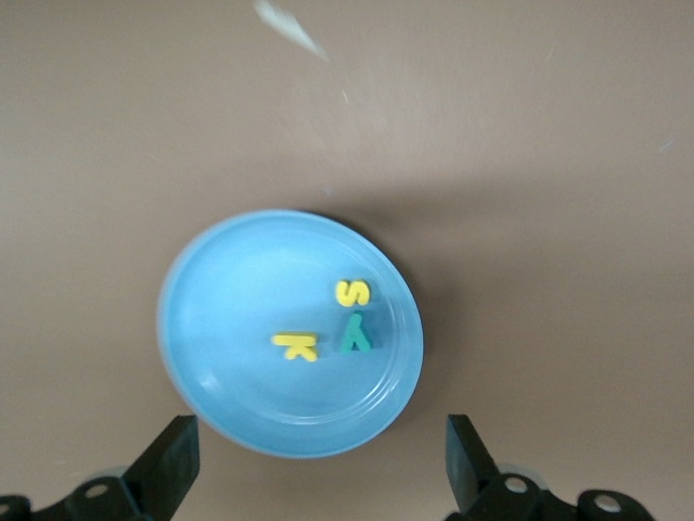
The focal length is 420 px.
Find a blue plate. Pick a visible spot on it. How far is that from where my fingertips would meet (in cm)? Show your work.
Where the fingertips would meet: pixel (324, 424), depth: about 16.4 cm
Blue plate: pixel (258, 277), depth: about 31.9 cm
Ahead = object depth - fingertip depth = 31.9 - 16.4 = 15.5 cm
Right of the fingertips: about -5.9 cm
Down from the fingertips: about -5.3 cm
Distance = sqrt(ahead^2 + right^2 + down^2) = sqrt(15.5^2 + (-5.9)^2 + (-5.3)^2) = 17.4 cm
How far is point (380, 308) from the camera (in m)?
0.31
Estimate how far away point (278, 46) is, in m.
0.28
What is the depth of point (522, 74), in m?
0.28
